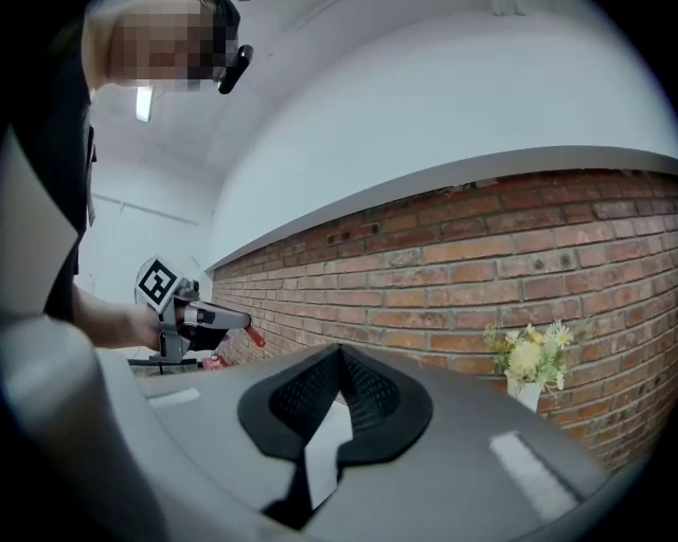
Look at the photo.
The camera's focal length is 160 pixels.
(1) distance camera the spot at pixel (446, 168)
Solution: 29.7 cm
(2) The spot at pixel (470, 300) and the spot at pixel (464, 252): distance?
Solution: 12.3 cm
(3) Distance from camera: which is greater, the spot at pixel (407, 201) or the spot at pixel (470, 300)?
Solution: the spot at pixel (407, 201)
(4) Find the distance between the spot at pixel (464, 342) and the camera.
Solution: 31.8 cm
